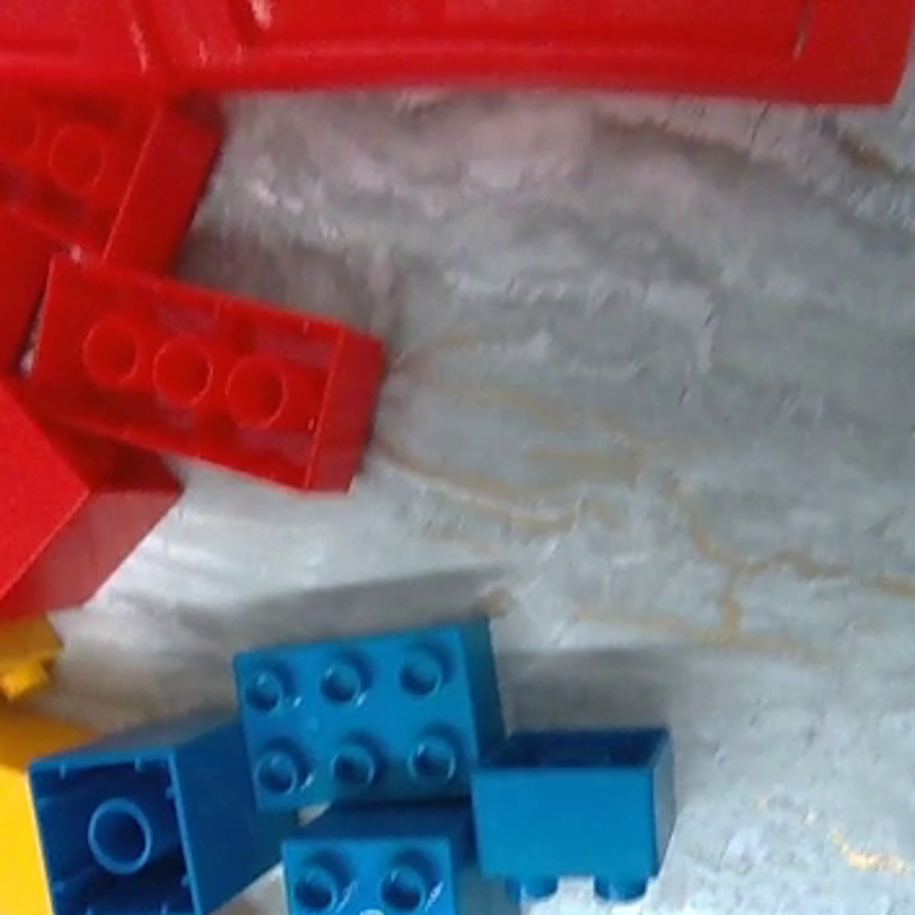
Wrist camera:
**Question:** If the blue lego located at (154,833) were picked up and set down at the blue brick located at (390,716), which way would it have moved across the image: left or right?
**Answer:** right

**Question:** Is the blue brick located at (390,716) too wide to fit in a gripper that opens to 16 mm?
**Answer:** yes

